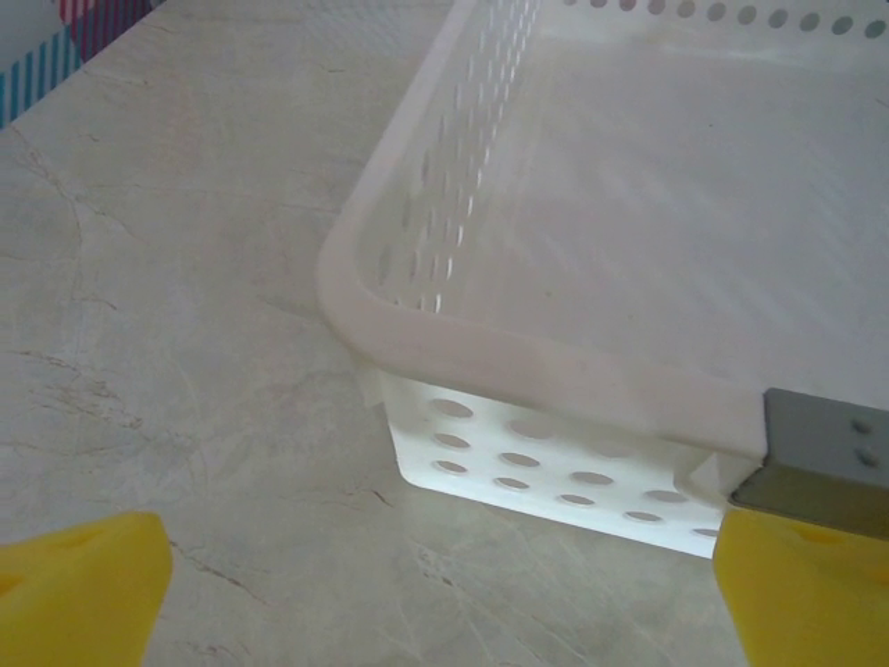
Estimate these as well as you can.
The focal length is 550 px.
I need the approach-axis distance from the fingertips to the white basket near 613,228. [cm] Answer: About 13.4 cm, forward only.
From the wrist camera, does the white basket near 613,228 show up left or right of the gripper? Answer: Right for the white basket near 613,228.
